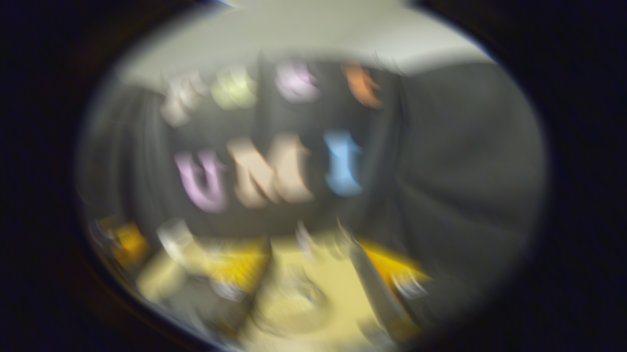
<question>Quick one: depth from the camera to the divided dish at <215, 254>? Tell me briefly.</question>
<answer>The divided dish at <215, 254> sits 66.3cm from the camera.</answer>
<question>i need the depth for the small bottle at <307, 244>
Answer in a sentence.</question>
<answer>The small bottle at <307, 244> lies at roughly 67.5cm from the camera.</answer>
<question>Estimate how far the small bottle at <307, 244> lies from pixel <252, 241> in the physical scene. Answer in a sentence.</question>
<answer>A straight line from pixel <252, 241> to the small bottle at <307, 244> would be 35.6cm long.</answer>
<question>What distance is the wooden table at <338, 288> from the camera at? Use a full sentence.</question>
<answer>The distance between the camera and the wooden table at <338, 288> comes out to 46.8cm.</answer>
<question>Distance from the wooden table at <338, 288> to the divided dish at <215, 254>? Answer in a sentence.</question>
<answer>Measured in 3D, the distance from the divided dish at <215, 254> to the wooden table at <338, 288> is 67.8cm.</answer>
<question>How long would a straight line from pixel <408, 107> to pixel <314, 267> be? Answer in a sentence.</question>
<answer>The segment joining pixel <408, 107> and pixel <314, 267> has a length of 116.1cm.</answer>
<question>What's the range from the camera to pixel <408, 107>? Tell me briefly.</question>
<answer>The camera is separated from pixel <408, 107> by 76.5cm.</answer>
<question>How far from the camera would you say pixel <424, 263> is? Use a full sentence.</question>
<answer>The distance between the camera and pixel <424, 263> comes out to 64.5cm.</answer>
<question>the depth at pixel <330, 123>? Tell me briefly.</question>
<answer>Pixel <330, 123> lies at roughly 77.9cm from the camera.</answer>
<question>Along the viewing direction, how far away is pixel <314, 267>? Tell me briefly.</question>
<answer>The camera sees pixel <314, 267> at a depth of 63.1cm.</answer>
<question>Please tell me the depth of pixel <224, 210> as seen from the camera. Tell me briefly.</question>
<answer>In camera coordinates, pixel <224, 210> has a depth of 74.3cm.</answer>
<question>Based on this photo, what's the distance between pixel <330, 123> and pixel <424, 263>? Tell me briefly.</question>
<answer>Measured point to point, pixel <330, 123> and pixel <424, 263> are 109.7cm apart.</answer>
